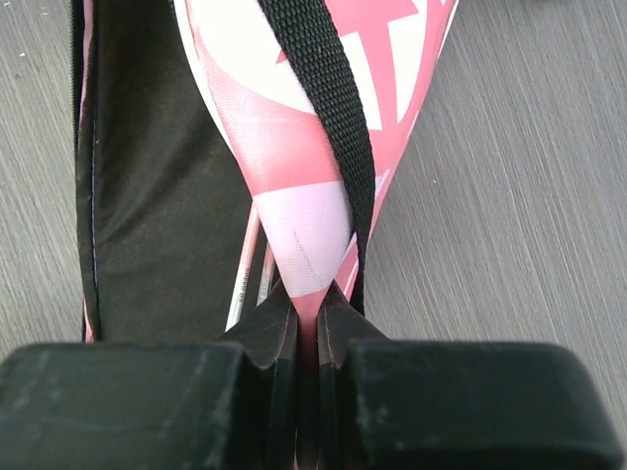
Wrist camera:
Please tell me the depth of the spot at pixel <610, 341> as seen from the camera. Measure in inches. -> About 13.8 inches
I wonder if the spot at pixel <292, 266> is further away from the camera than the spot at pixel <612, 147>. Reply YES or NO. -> NO
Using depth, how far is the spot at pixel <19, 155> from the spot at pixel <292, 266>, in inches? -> About 10.2 inches
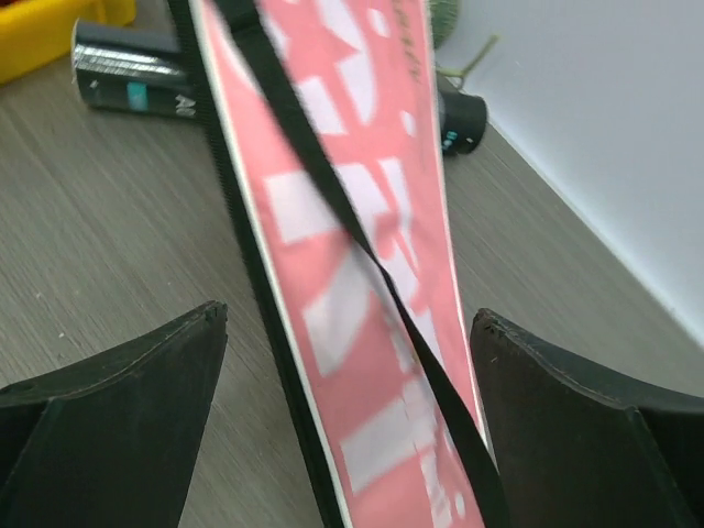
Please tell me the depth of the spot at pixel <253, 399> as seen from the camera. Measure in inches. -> About 12.5 inches
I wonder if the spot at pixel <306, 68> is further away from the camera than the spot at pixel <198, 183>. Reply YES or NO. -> NO
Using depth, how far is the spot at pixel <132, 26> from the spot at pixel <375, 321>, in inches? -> About 17.0 inches
